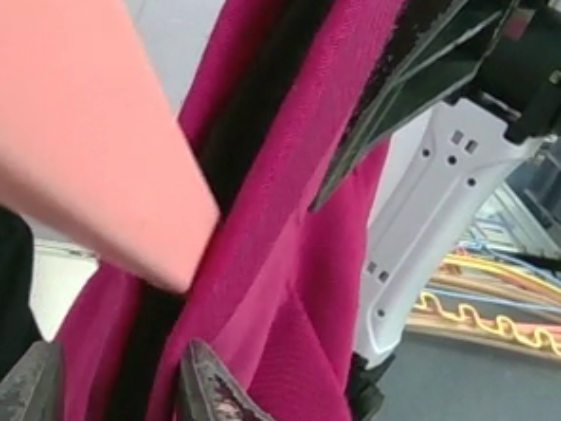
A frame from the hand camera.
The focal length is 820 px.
Question: Depth of the spot at pixel (x=95, y=179) from the viewer (inches)? Round it. Leave out the unit.
Answer: 4

Question: As seen in the photo, which lies farther from the camera: the spot at pixel (x=533, y=232) or the spot at pixel (x=182, y=291)?
Answer: spot at pixel (x=533, y=232)

Question: depth check: the spot at pixel (x=323, y=226) vs the spot at pixel (x=230, y=129), which is farther
Answer: spot at pixel (x=323, y=226)

Question: Find the distance between the spot at pixel (x=452, y=40) and the camera. I need it in inches. Round it. Leave out the unit.
Answer: 10

